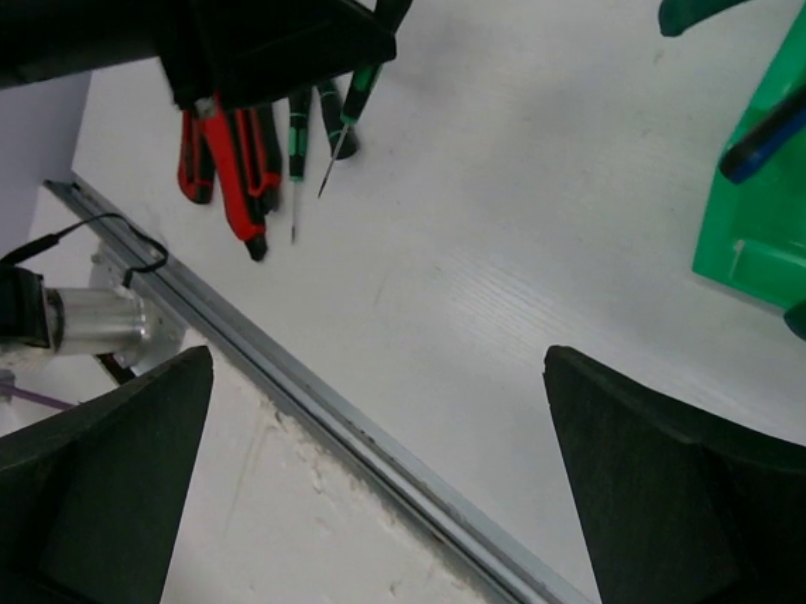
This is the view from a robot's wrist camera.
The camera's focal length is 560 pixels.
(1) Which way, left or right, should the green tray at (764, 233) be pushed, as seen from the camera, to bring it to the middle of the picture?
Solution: left
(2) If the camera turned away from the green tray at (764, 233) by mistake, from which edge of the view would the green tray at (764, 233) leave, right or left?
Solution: right
